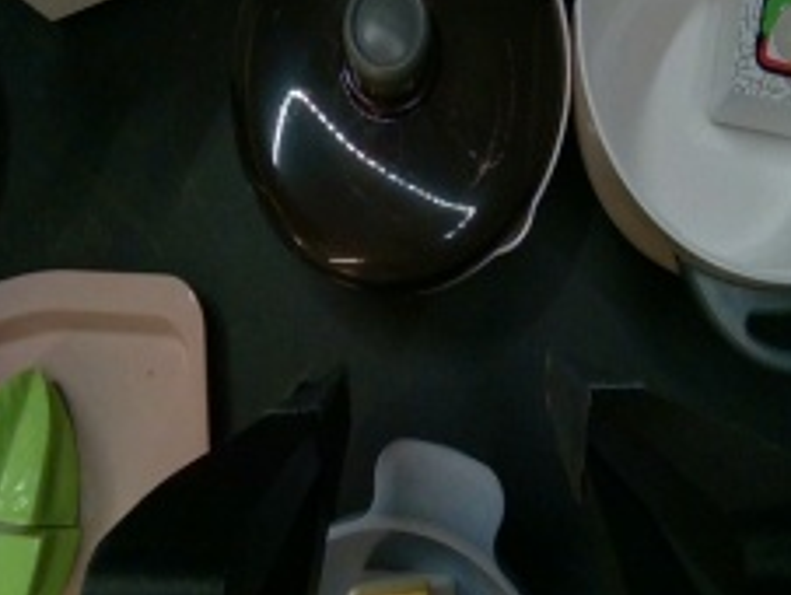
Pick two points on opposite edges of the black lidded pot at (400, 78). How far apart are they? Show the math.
Actual span ≈ 11.6 cm
Edges: (237, 47), (567, 90)
Apparent span = √((567 − 237)² + (90 − 47)²) = 333 px
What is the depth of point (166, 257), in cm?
23.7
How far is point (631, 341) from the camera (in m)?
0.20
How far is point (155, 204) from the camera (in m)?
0.24
